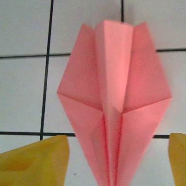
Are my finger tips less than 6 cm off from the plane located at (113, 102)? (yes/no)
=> no
